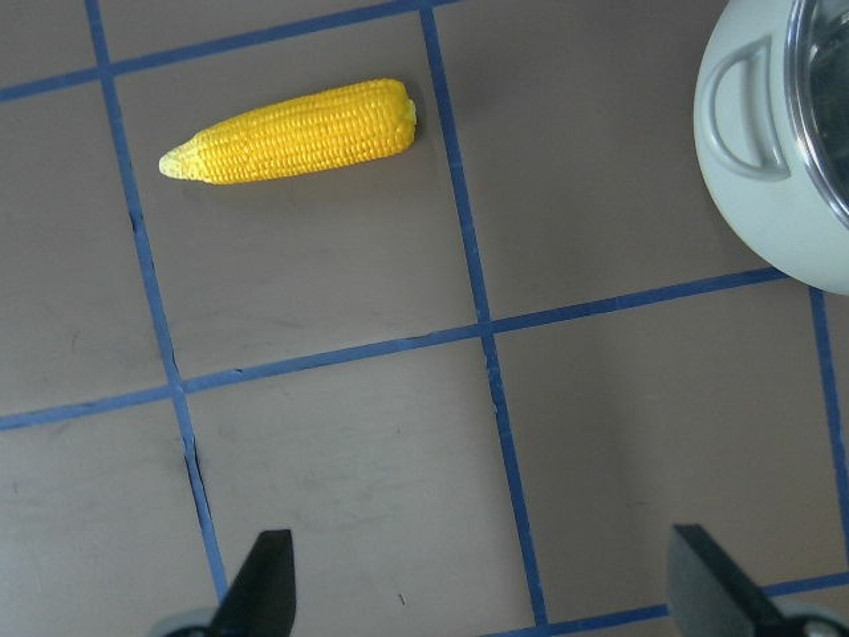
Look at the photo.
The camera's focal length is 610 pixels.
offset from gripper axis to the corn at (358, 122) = 2.3 in to the left, 6.4 in up
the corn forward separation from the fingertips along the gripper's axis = 10.4 in
